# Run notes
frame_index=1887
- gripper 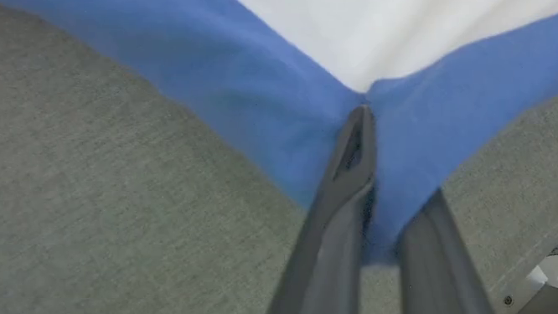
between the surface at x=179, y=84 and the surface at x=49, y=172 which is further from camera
It would be the surface at x=49, y=172.
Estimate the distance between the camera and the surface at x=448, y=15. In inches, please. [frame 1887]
Roughly 6.0 inches.
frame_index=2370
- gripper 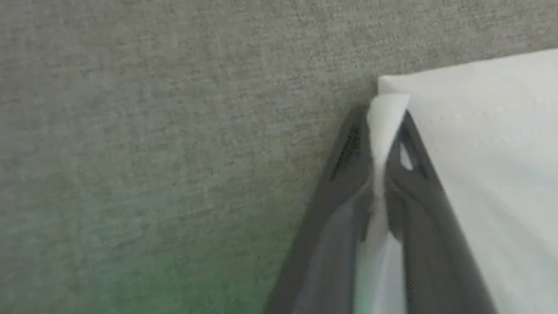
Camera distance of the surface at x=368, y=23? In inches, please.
Around 3.7 inches.
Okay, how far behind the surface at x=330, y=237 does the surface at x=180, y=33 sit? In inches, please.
About 0.8 inches.
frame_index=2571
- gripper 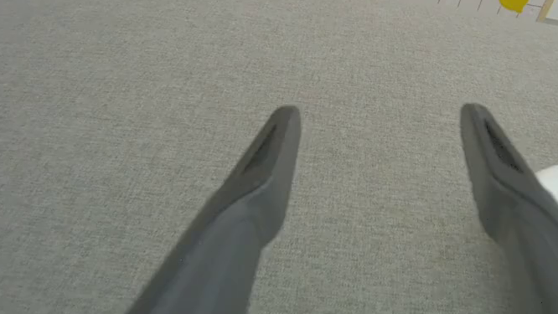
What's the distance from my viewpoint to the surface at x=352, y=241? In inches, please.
The surface at x=352, y=241 sits about 8.4 inches away.
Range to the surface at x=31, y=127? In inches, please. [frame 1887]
I'd estimate 6.3 inches.
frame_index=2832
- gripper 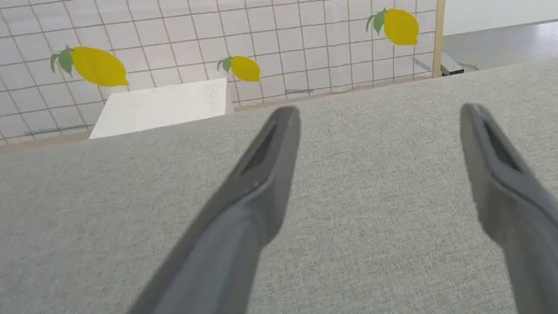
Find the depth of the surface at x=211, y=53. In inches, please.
32.9 inches.
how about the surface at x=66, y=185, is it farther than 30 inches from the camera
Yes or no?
No.
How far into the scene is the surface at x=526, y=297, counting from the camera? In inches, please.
The surface at x=526, y=297 sits about 2.6 inches away.
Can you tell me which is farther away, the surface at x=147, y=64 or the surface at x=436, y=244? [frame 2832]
The surface at x=147, y=64 is farther.
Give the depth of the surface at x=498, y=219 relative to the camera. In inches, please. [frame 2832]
Depth: 3.1 inches.
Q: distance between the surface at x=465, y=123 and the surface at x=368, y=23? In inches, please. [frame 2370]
roughly 1.4 inches
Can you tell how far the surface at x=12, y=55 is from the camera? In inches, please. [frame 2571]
Estimated at 12.4 inches.
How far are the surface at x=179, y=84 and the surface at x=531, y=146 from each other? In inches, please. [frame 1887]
approx 6.2 inches
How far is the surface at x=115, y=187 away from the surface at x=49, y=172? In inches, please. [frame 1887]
The distance is about 0.9 inches.
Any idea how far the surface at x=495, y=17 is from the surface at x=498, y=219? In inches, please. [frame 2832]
About 45.3 inches, straight-line.
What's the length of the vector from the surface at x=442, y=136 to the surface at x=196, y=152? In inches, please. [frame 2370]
About 2.3 inches apart.
